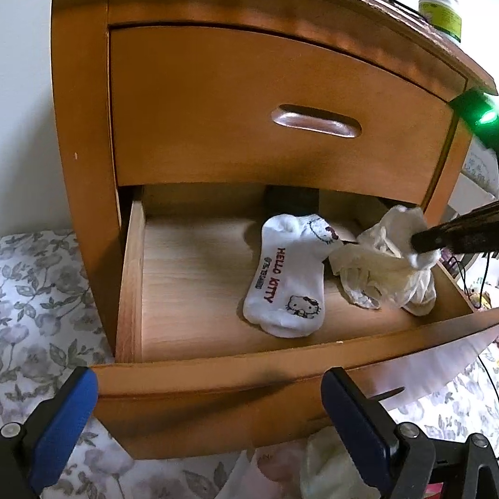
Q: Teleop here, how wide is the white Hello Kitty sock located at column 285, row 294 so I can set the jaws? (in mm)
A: 74 mm
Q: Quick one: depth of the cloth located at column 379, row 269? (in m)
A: 0.272 m
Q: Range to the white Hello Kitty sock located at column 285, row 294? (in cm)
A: 29.2 cm
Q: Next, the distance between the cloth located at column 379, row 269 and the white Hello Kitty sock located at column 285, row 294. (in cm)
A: 11.0 cm
